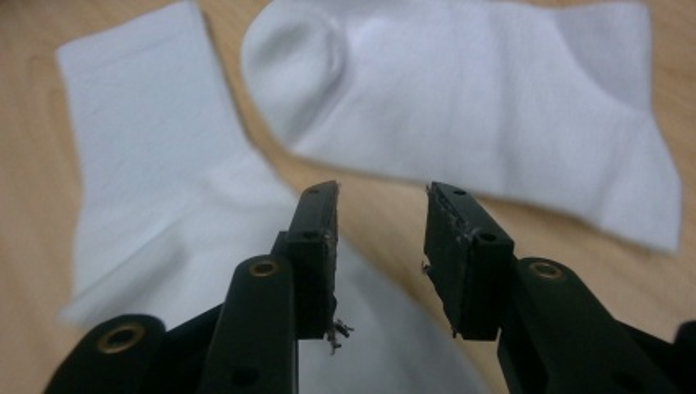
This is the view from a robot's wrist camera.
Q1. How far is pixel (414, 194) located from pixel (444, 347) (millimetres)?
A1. I get 57 mm.

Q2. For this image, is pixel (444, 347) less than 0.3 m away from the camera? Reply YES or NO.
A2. YES

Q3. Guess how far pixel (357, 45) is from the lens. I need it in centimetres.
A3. I'd estimate 15.7 cm.

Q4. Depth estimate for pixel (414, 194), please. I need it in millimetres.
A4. 143 mm.

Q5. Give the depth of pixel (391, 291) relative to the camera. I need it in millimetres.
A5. It's about 126 mm away.

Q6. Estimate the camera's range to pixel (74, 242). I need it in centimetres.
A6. It's 14.2 cm away.

